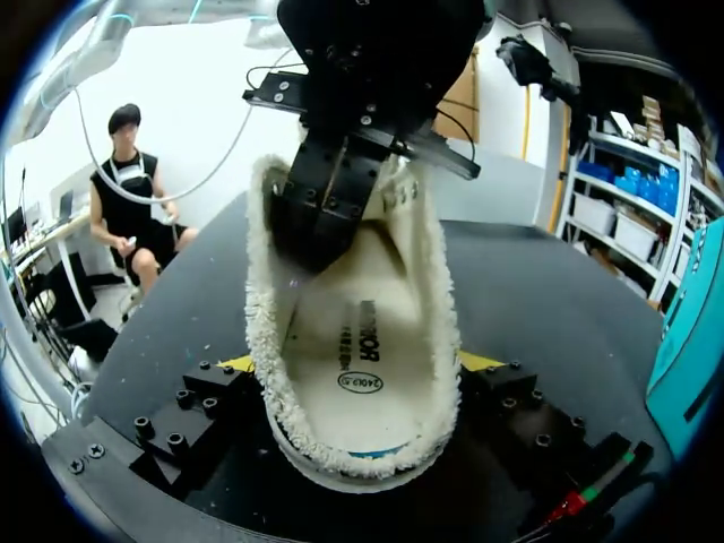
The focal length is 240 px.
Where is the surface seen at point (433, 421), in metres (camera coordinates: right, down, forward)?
(0.023, 0.050, 0.064)

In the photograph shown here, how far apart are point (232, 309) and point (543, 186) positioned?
2.338 metres

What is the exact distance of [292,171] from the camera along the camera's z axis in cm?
11.1

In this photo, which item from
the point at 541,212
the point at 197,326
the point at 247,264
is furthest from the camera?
the point at 541,212

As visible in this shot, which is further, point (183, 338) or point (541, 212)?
point (541, 212)

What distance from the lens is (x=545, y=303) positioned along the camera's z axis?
0.181 m

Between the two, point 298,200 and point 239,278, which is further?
point 239,278

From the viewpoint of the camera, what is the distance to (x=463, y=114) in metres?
1.325

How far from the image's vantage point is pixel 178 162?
3.889ft

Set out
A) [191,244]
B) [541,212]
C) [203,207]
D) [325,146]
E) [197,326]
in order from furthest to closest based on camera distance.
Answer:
1. [541,212]
2. [203,207]
3. [191,244]
4. [197,326]
5. [325,146]

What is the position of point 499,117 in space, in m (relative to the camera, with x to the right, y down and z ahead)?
(1.094, -1.210, 1.397)

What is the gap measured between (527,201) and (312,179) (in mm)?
488

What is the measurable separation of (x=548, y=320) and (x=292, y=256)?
0.207m

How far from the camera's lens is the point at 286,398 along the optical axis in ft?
0.220

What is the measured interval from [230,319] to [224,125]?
161.2 centimetres

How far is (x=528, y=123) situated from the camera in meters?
1.007

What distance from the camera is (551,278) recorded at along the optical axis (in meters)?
0.226

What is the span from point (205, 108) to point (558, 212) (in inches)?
108.15

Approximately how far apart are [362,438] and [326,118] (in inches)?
5.20

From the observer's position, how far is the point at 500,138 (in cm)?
148.0

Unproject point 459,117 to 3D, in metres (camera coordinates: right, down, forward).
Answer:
(0.679, -1.056, 1.328)

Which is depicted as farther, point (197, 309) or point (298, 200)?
point (197, 309)

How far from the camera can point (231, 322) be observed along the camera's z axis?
14.5cm
